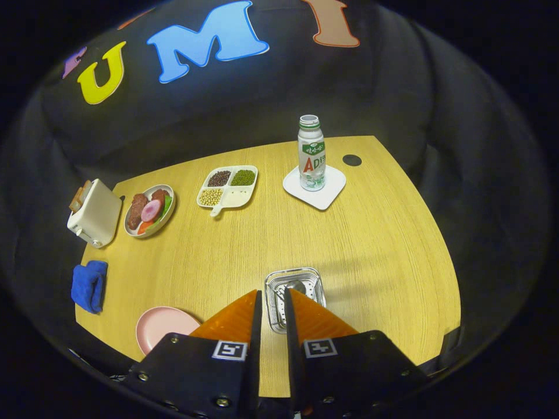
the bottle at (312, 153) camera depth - 34.6 centimetres
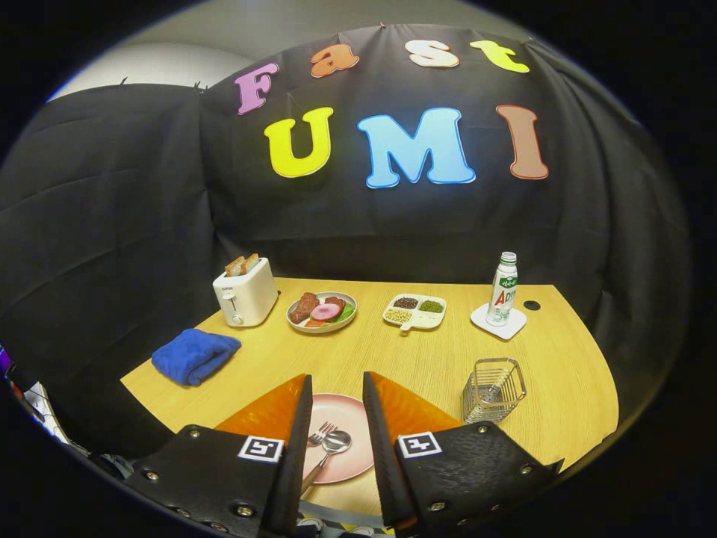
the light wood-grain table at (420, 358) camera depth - 45.4 centimetres
